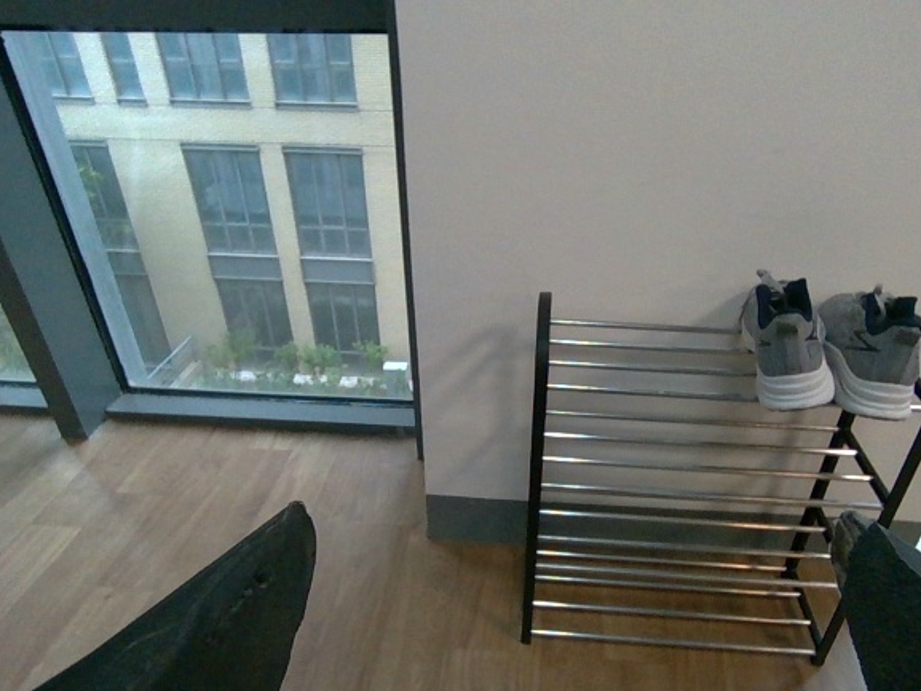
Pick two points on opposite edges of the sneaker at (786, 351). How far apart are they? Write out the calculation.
Physical span ≈ 16.5 cm
Opposite edges: (772, 277), (797, 408)
Span in pixels = √((797 − 772)² + (408 − 277)²) = 133 px
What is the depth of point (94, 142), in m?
1.283
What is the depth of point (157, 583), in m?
1.168
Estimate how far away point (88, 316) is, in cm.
151.9
